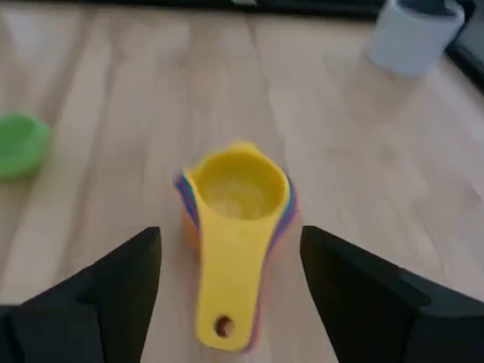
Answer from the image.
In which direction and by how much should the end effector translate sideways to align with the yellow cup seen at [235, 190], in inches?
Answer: right: 0.7
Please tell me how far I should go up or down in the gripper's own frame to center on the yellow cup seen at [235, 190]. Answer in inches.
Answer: down: 1.4
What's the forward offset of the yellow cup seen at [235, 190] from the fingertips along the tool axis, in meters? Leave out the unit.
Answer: 0.131
